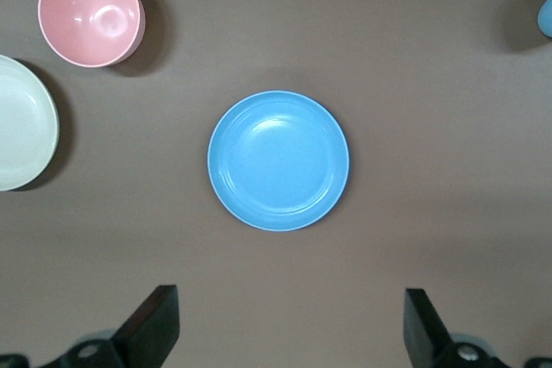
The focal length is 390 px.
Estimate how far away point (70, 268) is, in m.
0.589
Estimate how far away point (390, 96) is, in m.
0.546
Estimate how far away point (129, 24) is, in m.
0.531
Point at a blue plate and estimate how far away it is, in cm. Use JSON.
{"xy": [279, 161], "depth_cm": 55.7}
